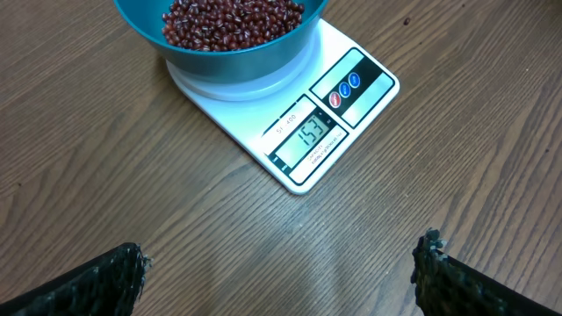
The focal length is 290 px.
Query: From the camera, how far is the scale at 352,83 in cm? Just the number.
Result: 26.9
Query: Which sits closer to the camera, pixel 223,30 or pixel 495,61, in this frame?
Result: pixel 223,30
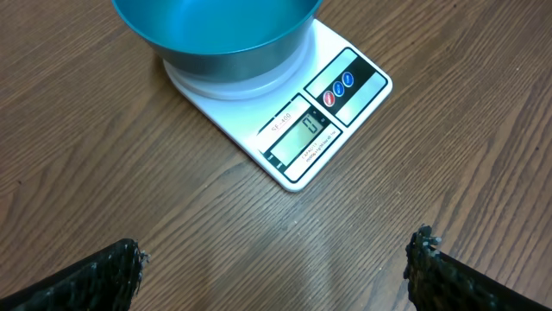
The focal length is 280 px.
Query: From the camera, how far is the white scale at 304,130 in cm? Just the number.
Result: 25.5
